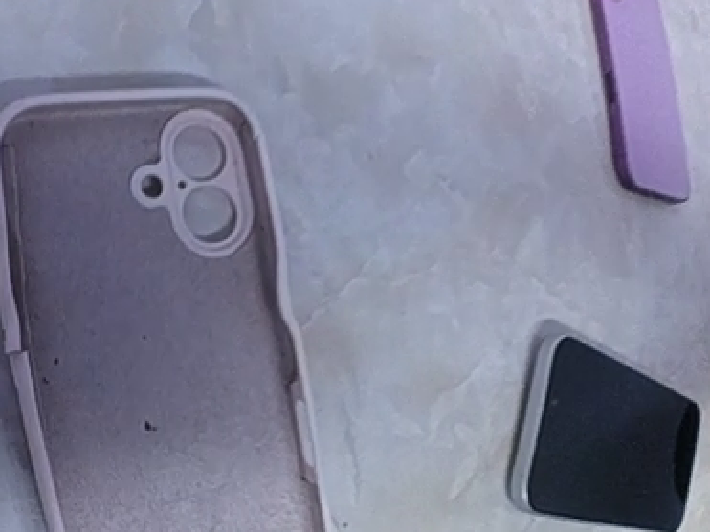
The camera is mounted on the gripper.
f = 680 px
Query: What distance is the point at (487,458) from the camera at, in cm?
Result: About 23.9 centimeters
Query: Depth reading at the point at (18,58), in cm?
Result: About 15.7 centimeters
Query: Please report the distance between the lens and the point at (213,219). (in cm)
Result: About 18.6 centimeters
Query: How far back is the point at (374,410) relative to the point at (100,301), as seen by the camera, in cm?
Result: About 4.7 centimeters
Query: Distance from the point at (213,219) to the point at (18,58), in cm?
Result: About 7.0 centimeters
